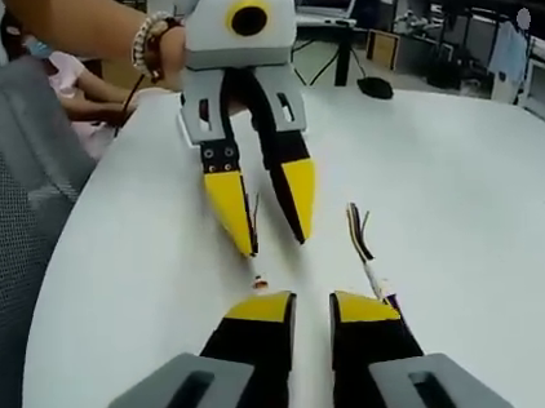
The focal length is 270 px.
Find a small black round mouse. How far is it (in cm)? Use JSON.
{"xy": [376, 87], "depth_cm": 54.4}
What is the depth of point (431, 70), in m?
4.089
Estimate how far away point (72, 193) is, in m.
0.230
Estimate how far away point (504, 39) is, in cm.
225.6
